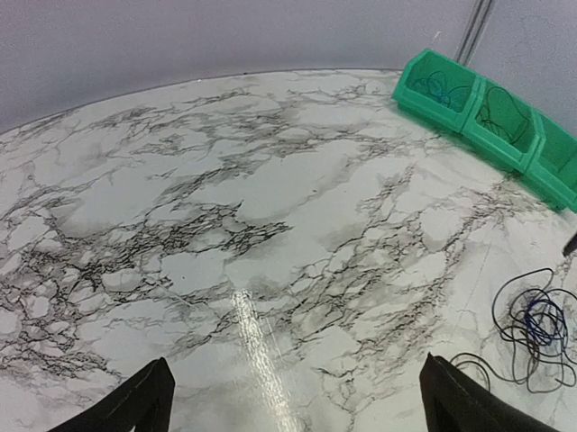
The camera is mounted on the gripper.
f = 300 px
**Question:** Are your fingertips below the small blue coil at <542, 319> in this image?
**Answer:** Yes

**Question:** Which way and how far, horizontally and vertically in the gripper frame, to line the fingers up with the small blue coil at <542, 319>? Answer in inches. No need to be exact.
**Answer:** Right by 11 in, down by 5 in

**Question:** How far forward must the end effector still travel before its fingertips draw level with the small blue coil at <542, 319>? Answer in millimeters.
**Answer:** ~122 mm

